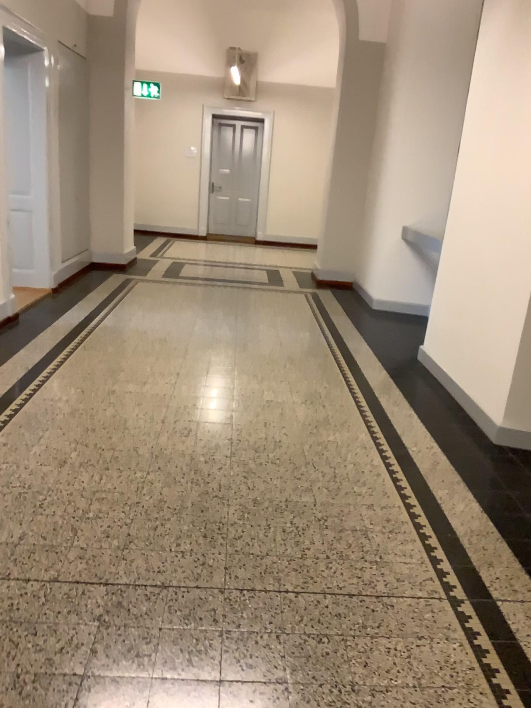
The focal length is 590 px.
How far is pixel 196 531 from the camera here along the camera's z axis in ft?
8.02

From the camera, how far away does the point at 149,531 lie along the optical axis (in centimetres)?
241

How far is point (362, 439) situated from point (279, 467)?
24.8 inches

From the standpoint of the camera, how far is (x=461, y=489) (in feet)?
9.61

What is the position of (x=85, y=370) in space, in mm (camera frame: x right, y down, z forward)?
(-1253, 129, 4094)

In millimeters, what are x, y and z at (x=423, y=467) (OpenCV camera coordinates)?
(828, 611, 3127)

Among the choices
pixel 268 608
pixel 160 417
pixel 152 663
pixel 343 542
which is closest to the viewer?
pixel 152 663

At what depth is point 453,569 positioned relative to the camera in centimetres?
233

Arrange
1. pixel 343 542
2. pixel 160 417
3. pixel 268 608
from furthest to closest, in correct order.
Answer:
pixel 160 417, pixel 343 542, pixel 268 608

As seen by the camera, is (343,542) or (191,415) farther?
(191,415)

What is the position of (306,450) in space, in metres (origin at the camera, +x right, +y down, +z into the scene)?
(0.22, 0.54, 3.23)

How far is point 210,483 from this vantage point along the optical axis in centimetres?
281

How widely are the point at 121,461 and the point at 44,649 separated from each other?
3.86 ft

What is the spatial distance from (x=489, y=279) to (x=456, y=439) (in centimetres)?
106

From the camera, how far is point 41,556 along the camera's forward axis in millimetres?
2217

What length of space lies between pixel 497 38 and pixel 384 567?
11.0 feet

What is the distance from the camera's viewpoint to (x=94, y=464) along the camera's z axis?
9.44 ft

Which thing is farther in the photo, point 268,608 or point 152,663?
point 268,608

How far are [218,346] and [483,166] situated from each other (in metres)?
2.39

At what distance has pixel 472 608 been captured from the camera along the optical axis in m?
2.12

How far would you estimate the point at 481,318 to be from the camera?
385 centimetres

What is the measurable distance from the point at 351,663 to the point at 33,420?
221cm
